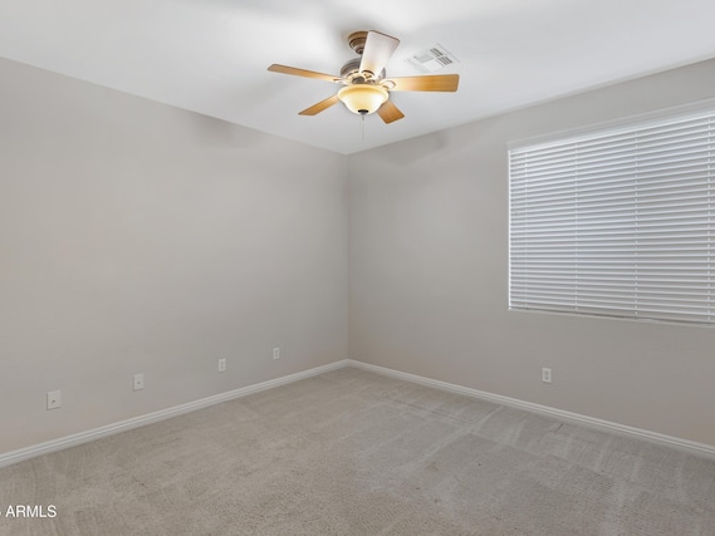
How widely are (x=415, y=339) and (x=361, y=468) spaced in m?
1.82

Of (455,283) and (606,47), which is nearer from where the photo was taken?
(606,47)

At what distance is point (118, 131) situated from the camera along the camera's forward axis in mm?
2952

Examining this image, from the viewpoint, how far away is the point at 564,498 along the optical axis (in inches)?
81.7

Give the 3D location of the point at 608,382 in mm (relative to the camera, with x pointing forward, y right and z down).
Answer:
(2823, 1910, 868)

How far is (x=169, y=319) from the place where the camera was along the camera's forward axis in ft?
10.7

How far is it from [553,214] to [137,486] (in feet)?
11.5

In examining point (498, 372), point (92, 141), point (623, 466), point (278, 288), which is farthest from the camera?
point (278, 288)

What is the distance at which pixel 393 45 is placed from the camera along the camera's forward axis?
1.90 metres

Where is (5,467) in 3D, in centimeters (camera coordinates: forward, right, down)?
(247, -222, 127)

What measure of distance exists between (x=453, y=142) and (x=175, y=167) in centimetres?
255

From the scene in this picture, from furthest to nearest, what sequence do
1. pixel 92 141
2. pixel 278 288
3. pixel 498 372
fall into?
pixel 278 288 > pixel 498 372 > pixel 92 141

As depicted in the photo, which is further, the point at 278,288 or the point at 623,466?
the point at 278,288

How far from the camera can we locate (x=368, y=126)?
370cm

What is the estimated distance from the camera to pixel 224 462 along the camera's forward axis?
2.51 m

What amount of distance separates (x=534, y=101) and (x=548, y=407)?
101 inches

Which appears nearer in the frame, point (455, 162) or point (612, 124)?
point (612, 124)

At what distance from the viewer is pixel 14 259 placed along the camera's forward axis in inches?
100

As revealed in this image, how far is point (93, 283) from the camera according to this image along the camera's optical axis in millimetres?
2854

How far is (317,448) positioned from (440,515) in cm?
101

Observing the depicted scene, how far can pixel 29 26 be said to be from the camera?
2.19 metres

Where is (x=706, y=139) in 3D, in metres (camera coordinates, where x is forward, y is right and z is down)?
(2.45, 2.32, -0.85)

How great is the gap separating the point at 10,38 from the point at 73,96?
1.57ft
